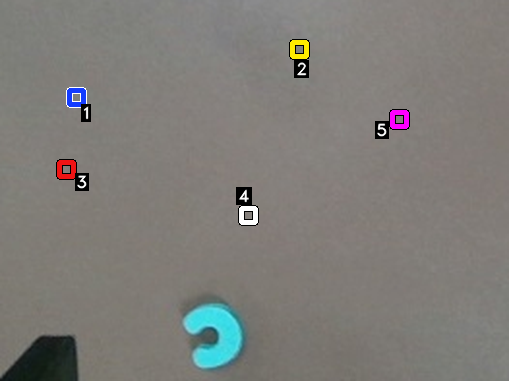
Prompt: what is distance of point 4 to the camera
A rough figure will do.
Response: Approximately 0.32 meters

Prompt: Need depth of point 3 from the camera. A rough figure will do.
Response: Approximately 0.33 meters

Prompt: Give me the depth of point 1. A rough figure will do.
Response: Approximately 0.33 meters

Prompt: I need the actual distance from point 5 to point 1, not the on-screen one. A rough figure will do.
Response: Approximately 0.14 meters

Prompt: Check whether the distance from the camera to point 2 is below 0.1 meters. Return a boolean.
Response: False

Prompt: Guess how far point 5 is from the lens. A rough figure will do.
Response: Approximately 0.32 meters

